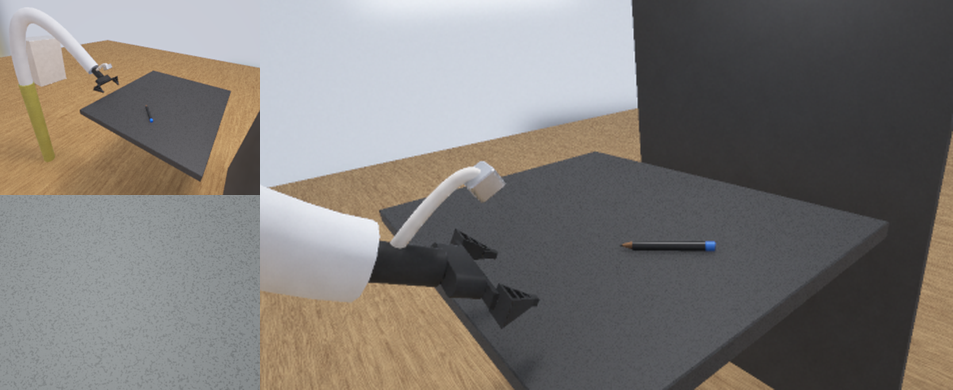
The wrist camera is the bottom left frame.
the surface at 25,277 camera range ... 215 mm
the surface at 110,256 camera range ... 216 mm
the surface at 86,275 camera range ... 210 mm
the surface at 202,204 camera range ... 232 mm
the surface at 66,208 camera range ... 245 mm
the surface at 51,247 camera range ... 226 mm
